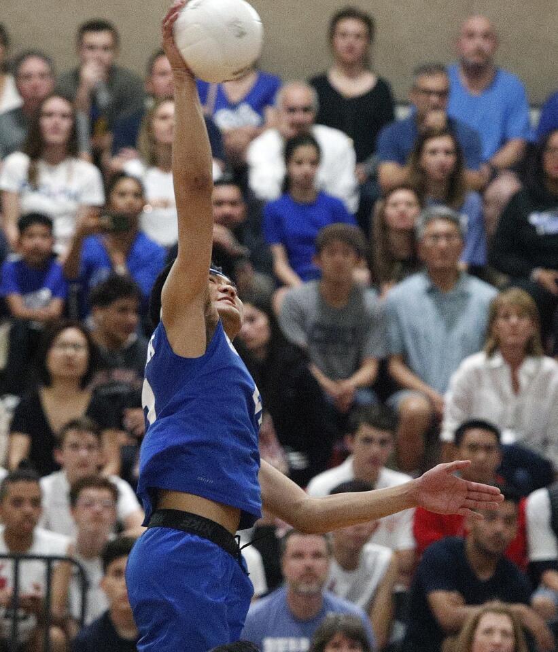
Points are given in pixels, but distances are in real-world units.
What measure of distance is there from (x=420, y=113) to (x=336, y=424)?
4.25 metres

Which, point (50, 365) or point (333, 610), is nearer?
point (333, 610)

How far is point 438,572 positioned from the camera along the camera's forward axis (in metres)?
13.5

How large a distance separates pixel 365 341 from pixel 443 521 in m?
2.91

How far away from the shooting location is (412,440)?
15922mm

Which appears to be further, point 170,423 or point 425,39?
point 425,39

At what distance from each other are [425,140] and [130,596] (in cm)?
1194

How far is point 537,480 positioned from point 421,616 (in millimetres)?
2152

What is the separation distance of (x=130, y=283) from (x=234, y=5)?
9.19 metres

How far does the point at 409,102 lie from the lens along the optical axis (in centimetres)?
2329

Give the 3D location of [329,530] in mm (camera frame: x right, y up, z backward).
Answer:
(142, -579, -7895)

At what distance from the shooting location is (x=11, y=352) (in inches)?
656

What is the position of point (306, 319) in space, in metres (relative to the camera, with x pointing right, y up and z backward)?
(0.17, 0.04, -17.27)

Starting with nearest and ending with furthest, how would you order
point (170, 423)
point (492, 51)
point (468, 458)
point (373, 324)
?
1. point (170, 423)
2. point (468, 458)
3. point (373, 324)
4. point (492, 51)

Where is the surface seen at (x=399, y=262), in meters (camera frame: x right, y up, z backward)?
(0.79, 0.42, -18.35)

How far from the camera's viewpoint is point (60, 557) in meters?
13.0

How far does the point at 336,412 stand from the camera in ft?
54.4

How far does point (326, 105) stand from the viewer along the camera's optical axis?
69.9 ft

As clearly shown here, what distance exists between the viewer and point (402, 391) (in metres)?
16.8

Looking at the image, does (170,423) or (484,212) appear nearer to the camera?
(170,423)

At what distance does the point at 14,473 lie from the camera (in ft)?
44.9

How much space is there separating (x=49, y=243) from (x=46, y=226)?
0.11 meters

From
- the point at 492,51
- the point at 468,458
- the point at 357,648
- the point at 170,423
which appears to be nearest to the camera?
the point at 170,423
